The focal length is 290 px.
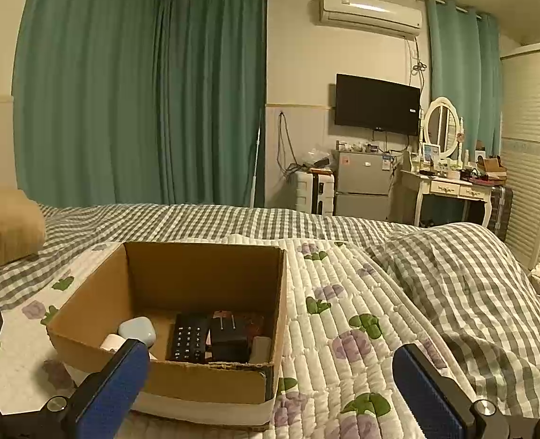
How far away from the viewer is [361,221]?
28.16 inches

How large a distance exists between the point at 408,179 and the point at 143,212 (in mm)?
1996

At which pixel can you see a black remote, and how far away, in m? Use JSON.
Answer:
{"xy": [190, 337], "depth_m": 0.328}

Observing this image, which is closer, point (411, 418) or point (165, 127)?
point (411, 418)

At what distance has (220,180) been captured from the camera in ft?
8.13

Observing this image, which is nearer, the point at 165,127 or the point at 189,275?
the point at 189,275

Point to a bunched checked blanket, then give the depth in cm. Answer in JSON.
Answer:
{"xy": [462, 272], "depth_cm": 29.1}

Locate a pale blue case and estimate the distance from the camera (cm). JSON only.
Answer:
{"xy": [138, 330], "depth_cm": 32.4}

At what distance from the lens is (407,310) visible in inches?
11.32

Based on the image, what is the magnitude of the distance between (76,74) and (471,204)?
120.09 inches

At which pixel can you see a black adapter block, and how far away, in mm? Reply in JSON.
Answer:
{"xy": [229, 337], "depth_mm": 271}

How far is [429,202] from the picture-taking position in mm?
2209

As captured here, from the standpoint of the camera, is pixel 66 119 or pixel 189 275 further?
pixel 66 119

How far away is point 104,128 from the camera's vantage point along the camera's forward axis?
152.7 centimetres

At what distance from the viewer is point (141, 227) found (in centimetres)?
66.1

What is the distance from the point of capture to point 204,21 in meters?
2.15

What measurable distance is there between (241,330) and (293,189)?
6.257 feet

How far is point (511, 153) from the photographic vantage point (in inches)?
76.67

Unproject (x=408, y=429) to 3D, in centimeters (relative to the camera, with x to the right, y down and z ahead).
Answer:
(9.1, 13.2, 13.6)

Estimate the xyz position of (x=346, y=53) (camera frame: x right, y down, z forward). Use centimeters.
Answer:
(63.1, -142.2, 212.4)

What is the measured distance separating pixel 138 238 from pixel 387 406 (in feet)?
1.96
